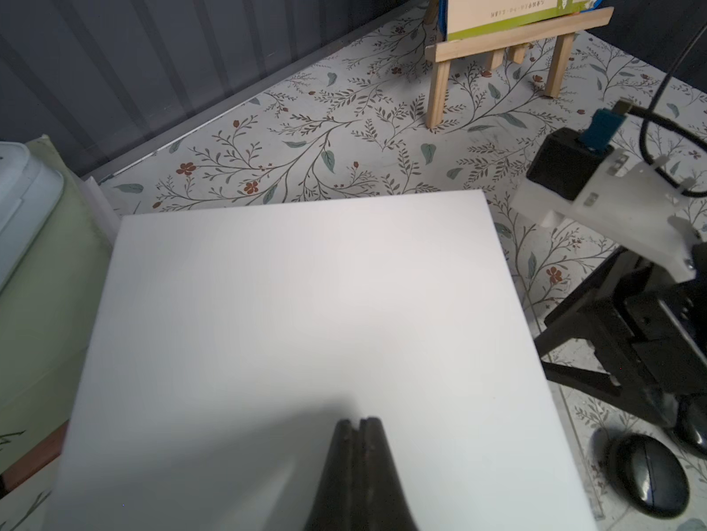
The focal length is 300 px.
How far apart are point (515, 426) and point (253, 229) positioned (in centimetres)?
12.2

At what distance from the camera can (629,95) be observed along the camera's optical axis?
41.0 cm

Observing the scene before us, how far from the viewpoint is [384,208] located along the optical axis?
0.447 ft

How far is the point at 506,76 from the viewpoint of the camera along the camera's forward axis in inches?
16.26

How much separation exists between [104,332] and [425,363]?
0.118 metres

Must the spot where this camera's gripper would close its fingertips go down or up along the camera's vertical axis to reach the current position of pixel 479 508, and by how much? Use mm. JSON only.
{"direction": "down", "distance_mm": 20}

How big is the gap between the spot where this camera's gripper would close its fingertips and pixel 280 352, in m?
0.037

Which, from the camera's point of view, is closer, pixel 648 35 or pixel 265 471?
pixel 265 471

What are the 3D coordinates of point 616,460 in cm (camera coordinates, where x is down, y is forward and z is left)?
(13.4, 21.8, -19.3)

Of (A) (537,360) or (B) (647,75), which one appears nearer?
(A) (537,360)

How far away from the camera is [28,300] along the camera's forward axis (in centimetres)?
16.4

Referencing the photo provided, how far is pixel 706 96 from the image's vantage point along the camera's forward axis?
1.356 feet

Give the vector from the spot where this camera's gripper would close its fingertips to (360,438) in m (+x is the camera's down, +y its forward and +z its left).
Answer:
(-0.004, -0.010, -0.001)

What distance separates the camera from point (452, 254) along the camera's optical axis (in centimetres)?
12.8

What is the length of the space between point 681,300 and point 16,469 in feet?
1.182

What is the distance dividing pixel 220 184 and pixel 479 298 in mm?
289

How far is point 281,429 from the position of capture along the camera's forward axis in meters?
0.099

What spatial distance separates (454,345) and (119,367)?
120mm

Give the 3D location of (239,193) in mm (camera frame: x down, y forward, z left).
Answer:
(-71, 313, 119)

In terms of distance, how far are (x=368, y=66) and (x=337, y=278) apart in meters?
0.390

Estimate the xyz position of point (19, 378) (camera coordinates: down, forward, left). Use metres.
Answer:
(0.052, 0.149, 0.167)

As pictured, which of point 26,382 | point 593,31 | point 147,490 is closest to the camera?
point 147,490

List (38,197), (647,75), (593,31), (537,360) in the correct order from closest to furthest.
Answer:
1. (537,360)
2. (38,197)
3. (647,75)
4. (593,31)

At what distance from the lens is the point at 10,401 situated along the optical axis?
0.145 metres

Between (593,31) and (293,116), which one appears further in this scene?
(593,31)

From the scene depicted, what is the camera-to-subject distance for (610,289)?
0.521 ft

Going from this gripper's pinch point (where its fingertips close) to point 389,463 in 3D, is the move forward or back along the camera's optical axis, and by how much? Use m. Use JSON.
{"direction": "back", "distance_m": 0.021}
